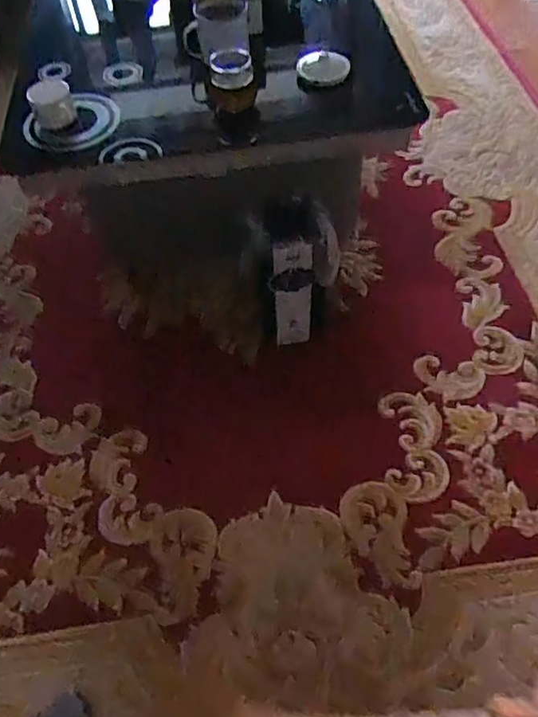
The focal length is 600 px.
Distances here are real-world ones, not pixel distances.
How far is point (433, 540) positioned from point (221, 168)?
78.5 cm

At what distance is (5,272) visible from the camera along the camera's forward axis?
1388mm

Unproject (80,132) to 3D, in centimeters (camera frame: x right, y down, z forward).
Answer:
(-33.3, -39.8, 105.9)

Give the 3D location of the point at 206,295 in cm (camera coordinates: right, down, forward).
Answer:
(-14.0, -13.9, 134.0)

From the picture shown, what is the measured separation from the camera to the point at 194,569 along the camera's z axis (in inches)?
41.51

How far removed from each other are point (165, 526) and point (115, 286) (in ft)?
1.773

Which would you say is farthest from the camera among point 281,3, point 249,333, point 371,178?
point 371,178

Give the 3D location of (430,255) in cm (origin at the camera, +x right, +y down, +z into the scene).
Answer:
(39.3, -25.1, 147.7)

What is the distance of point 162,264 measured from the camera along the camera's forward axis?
4.257ft

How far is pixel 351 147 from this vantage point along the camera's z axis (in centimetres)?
115.3

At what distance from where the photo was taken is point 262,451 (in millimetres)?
1420

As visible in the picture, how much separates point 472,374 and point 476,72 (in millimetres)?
1000

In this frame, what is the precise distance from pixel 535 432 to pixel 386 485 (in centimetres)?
32.9

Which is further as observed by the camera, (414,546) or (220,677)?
(414,546)

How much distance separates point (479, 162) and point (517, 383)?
25.80 inches

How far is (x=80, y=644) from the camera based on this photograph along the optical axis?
1.009 m

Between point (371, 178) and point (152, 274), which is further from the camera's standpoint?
point (371, 178)

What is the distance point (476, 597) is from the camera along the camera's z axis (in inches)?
41.11

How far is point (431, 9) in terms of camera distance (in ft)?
6.013

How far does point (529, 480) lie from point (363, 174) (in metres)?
0.836

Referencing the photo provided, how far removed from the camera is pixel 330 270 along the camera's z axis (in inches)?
46.07

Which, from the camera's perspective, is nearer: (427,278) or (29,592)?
(29,592)

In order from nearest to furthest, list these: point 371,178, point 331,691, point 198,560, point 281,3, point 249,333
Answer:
point 331,691
point 198,560
point 281,3
point 249,333
point 371,178
